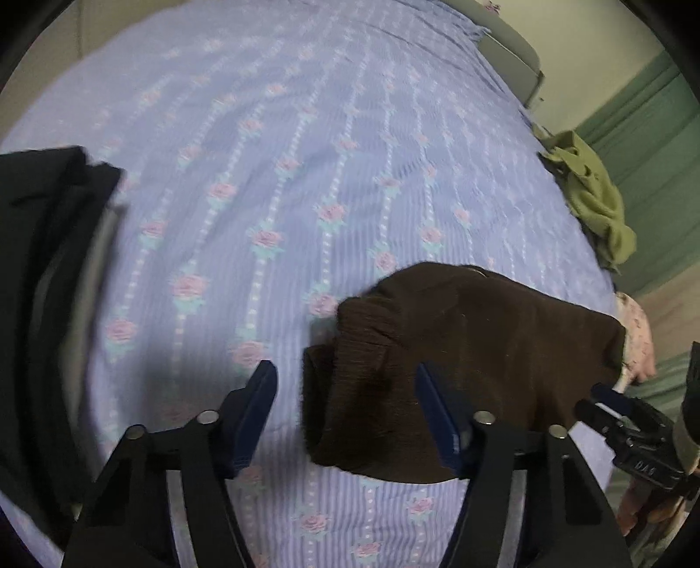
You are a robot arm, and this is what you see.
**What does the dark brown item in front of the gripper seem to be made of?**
Soft fabric

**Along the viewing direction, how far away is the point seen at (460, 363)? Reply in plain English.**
Measured from the camera, the point seen at (460, 363) is 170 mm away.

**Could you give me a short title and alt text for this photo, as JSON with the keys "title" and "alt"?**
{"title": "Gripper Over a Bed", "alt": "A dark brown piece of clothing lies on a bed with a blue floral striped sheet, with black gripper fingers in the foreground."}

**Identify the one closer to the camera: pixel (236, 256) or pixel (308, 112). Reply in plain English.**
Of pixel (236, 256) and pixel (308, 112), nearest the camera position is pixel (236, 256).

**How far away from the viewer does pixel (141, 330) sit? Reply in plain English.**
The depth at pixel (141, 330) is 145 mm.

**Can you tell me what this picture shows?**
A black gripper reaches toward a dark brown folded garment on a bed covered in a blue sheet with pink flowers, with a green cloth at the bed's far edge and a second gripper partly visible on the right.

